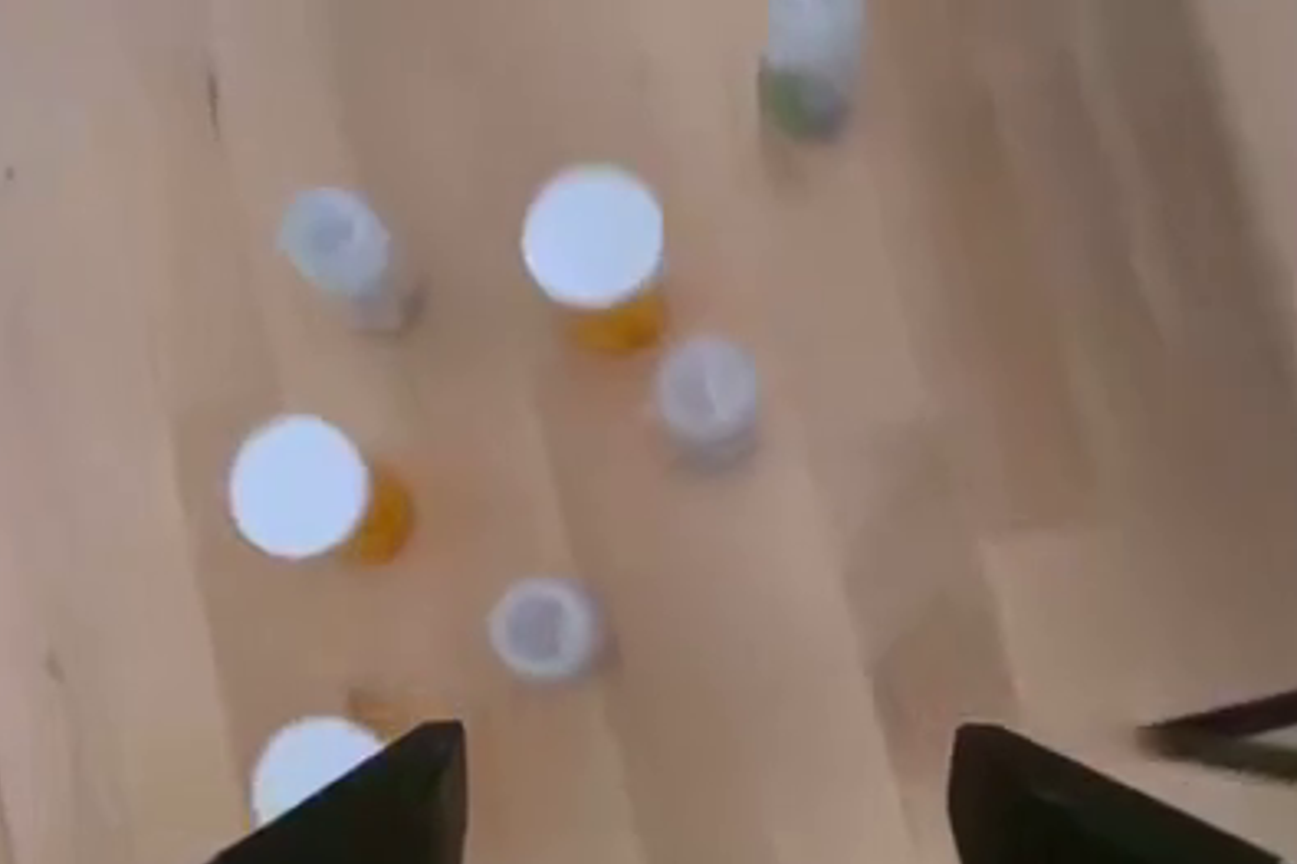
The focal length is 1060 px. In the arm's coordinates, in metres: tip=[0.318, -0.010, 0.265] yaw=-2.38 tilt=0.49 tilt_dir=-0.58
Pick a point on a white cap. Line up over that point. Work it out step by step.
White cap: pixel (592, 225)
Spot straight below the gripper: (727, 723)
Offset right in the picture ~ -0.038 m
Offset up in the picture ~ 0.154 m
Picture right, in the arm's axes = (cos(yaw), sin(yaw)) = (cos(-2.38), sin(-2.38)) = (-0.724, -0.690)
Picture up, in the arm's axes = (-sin(yaw), cos(yaw)) = (0.690, -0.724)
Move = offset right * picture right + offset up * picture up = -0.038 * (-0.724, -0.690) + 0.154 * (0.690, -0.724) = (0.134, -0.085) m
Target = tip + move = (0.318, -0.010) + (0.134, -0.085) = (0.452, -0.095) m
Length of the move = sqrt(0.134**2 + (-0.085)**2) = 0.159 m
Lined up before moving (within 0.02 m)? 0.159 >= 0.02, so no
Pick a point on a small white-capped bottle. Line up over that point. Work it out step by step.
Small white-capped bottle: pixel (336, 244)
Spot straight below the gripper: (727, 723)
Offset right in the picture ~ -0.123 m
Offset up in the picture ~ 0.155 m
Picture right, in the arm's axes = (cos(yaw), sin(yaw)) = (cos(-2.38), sin(-2.38)) = (-0.724, -0.690)
Picture up, in the arm's axes = (-sin(yaw), cos(yaw)) = (0.690, -0.724)
Move = offset right * picture right + offset up * picture up = -0.123 * (-0.724, -0.690) + 0.155 * (0.690, -0.724) = (0.196, -0.027) m
Target = tip + move = (0.318, -0.010) + (0.196, -0.027) = (0.514, -0.037) m
Length of the move = sqrt(0.196**2 + (-0.027)**2) = 0.198 m
Lined up before moving (within 0.02 m)? 0.198 >= 0.02, so no
